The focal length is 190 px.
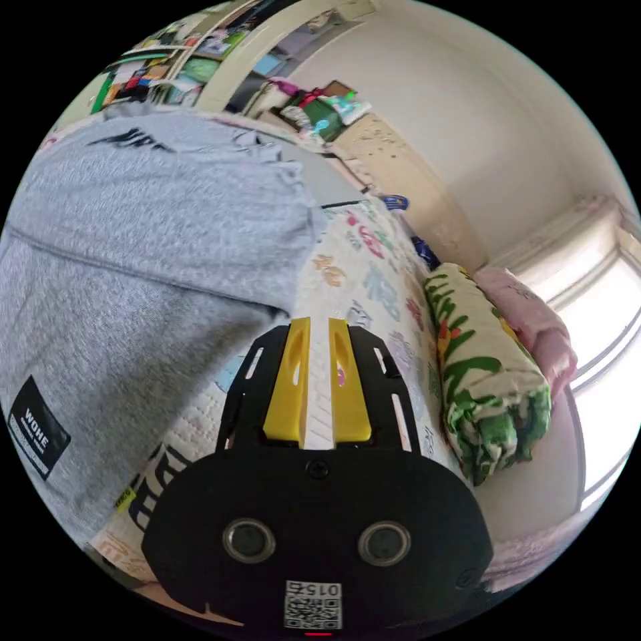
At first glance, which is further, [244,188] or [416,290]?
[416,290]

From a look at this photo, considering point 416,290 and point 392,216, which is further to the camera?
point 392,216

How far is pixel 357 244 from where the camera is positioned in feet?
2.04

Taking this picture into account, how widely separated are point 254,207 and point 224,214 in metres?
0.08

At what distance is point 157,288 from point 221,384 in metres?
0.13

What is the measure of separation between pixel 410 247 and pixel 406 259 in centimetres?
57.6

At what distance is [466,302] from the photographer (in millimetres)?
751

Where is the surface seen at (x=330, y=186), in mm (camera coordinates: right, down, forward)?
(58, -674, 792)

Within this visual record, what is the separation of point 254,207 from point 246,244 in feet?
0.35

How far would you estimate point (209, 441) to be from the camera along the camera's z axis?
0.15 metres

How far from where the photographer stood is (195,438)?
0.15 metres

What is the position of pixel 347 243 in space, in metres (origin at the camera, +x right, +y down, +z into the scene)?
(0.093, -0.253, 0.567)

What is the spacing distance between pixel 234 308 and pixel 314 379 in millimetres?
150

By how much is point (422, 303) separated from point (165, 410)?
1125 millimetres

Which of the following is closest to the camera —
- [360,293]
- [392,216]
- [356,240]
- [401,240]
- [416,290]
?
[360,293]

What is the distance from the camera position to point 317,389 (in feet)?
0.88

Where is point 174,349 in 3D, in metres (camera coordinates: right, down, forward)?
(-0.148, 0.028, 0.159)

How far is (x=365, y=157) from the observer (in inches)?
72.37

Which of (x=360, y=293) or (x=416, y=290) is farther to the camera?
(x=416, y=290)

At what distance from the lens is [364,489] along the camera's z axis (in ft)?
0.13

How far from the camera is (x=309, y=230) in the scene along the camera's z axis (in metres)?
0.39

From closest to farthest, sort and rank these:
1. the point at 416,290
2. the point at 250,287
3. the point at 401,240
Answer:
the point at 250,287 → the point at 416,290 → the point at 401,240

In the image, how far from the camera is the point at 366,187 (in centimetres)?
161.8
